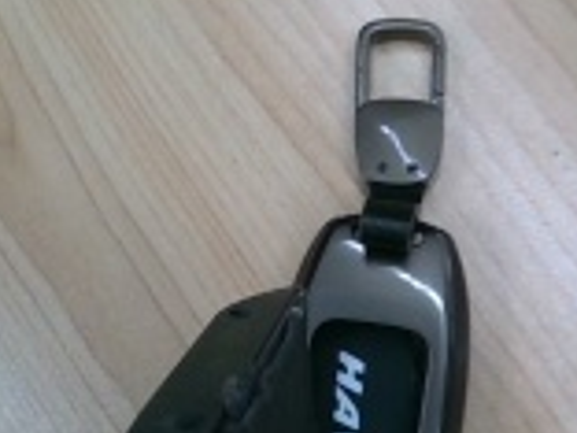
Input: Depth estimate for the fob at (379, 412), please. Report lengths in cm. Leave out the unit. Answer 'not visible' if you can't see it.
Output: 16.3
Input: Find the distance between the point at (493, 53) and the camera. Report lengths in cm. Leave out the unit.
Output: 19.6
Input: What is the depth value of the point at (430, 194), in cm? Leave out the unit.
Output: 19.0
